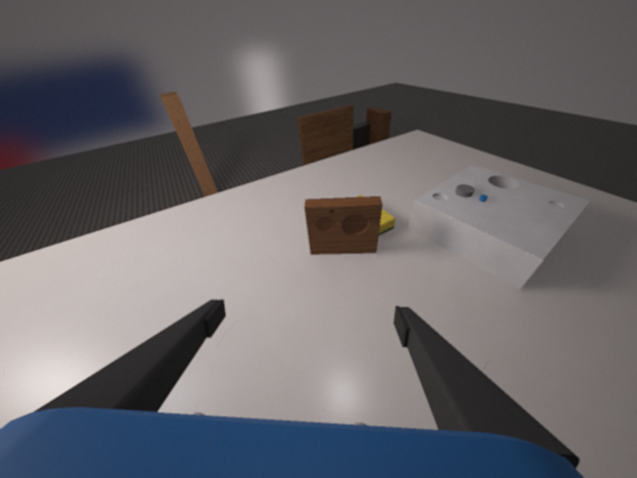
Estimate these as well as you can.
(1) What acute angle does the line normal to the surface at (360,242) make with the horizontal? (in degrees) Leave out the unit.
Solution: 0
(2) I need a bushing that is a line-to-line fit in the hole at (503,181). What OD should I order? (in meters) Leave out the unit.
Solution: 0.052
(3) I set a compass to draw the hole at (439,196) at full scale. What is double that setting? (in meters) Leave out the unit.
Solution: 0.026
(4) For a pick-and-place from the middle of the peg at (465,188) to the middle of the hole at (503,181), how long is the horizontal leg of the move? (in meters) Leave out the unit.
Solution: 0.095
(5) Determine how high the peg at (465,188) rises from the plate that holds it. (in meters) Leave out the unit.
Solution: 0.011
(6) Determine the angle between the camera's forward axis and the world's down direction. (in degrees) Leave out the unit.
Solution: 48
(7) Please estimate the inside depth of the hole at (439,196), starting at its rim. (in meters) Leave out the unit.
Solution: 0.007
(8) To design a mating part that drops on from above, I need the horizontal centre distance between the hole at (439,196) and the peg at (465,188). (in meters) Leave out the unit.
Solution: 0.047
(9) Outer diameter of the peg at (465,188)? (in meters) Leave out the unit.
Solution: 0.030
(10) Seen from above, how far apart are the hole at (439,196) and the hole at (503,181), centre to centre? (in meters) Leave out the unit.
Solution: 0.141
